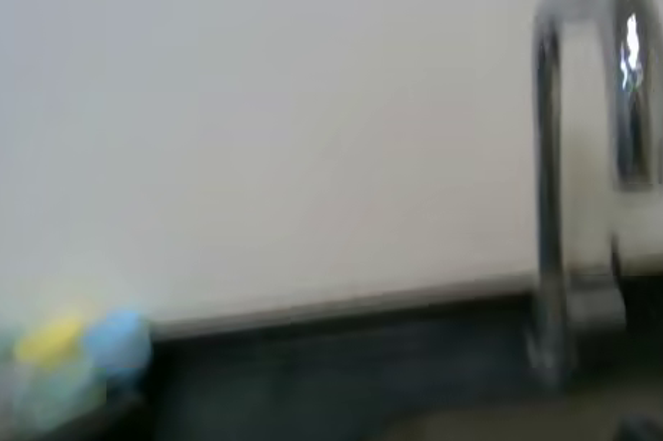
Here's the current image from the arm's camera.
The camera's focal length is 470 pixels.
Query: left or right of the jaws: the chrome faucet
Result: I'd say right.
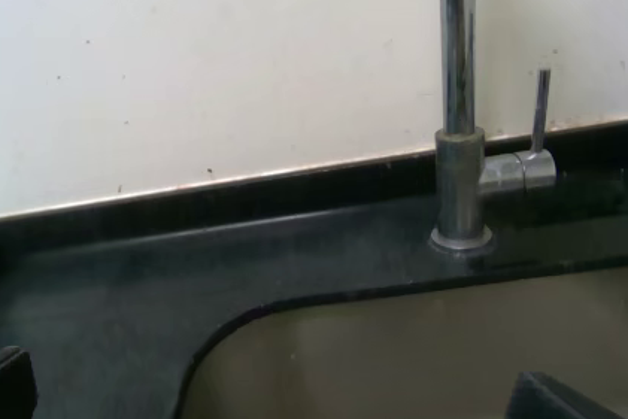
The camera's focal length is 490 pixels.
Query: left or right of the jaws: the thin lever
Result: I'd say right.
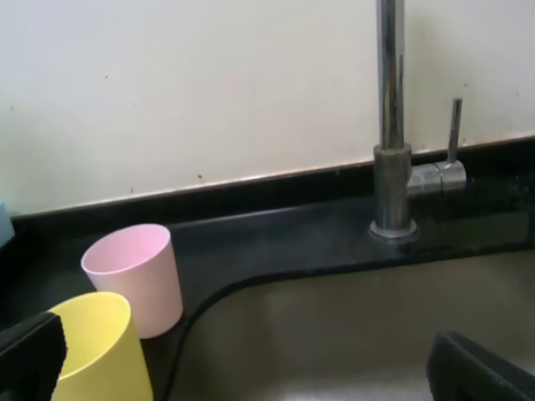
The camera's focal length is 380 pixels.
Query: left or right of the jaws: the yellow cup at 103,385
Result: I'd say left.
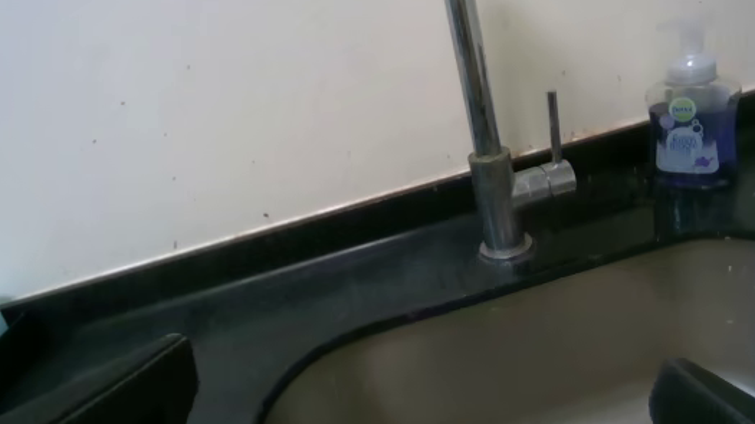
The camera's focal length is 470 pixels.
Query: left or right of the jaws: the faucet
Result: I'd say right.
